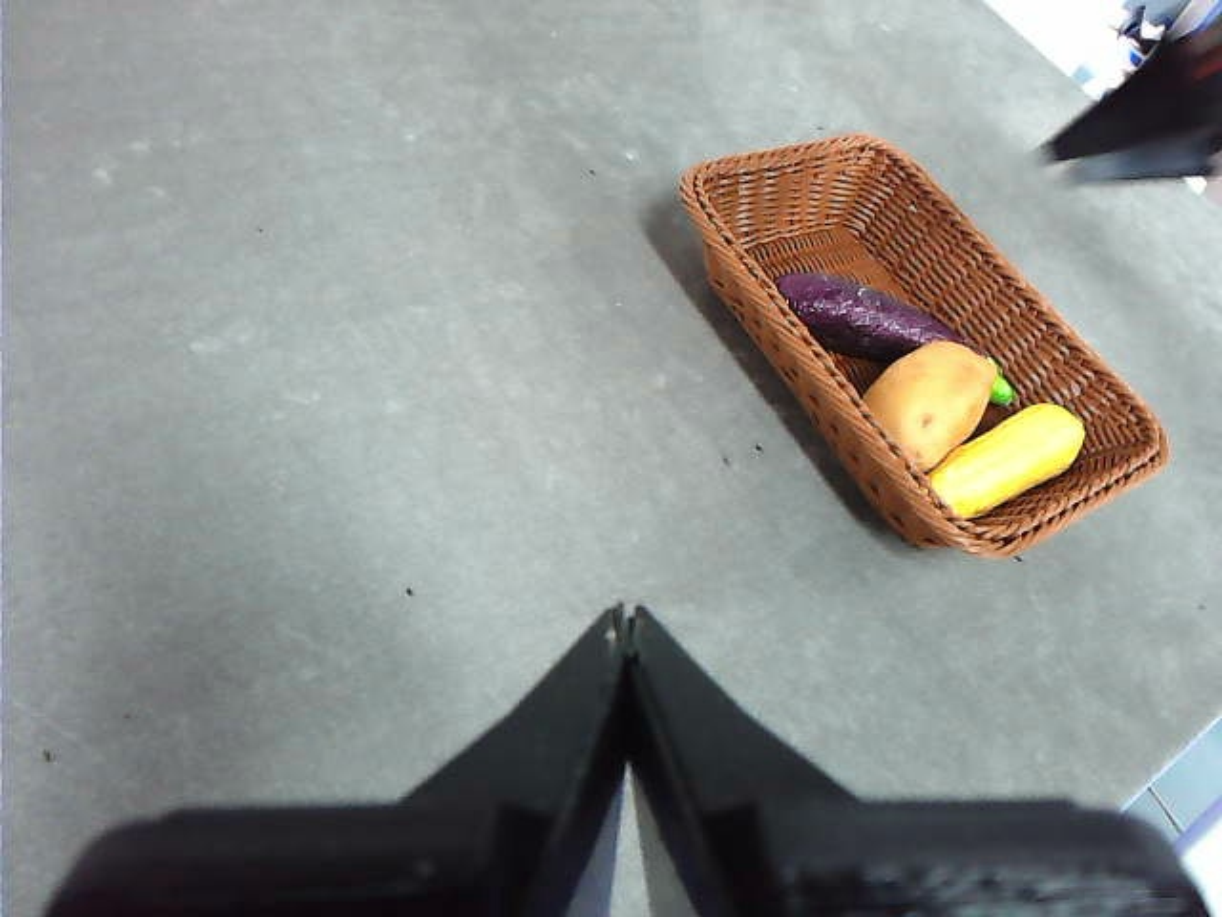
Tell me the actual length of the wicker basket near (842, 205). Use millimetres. 291 millimetres.
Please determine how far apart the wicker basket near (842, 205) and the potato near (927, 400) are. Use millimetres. 213 millimetres.
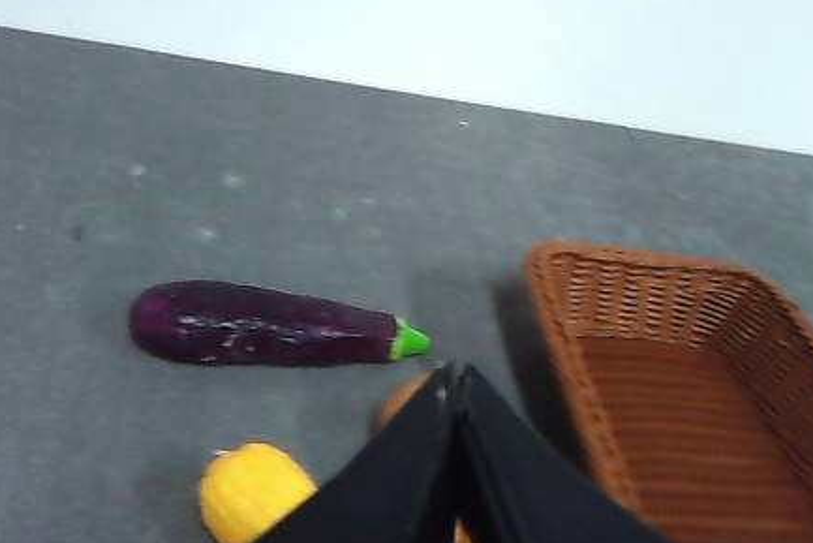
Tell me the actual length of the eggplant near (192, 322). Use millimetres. 153 millimetres.
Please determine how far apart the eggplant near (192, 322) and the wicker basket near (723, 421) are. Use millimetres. 331 millimetres.
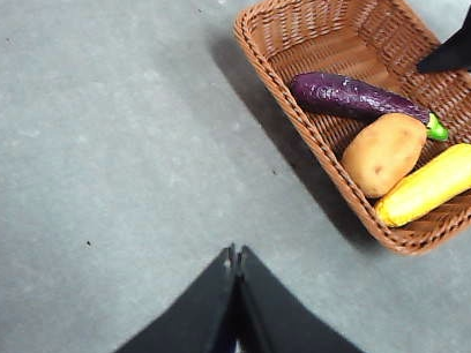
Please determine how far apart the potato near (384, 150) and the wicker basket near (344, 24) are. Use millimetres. 224 millimetres.
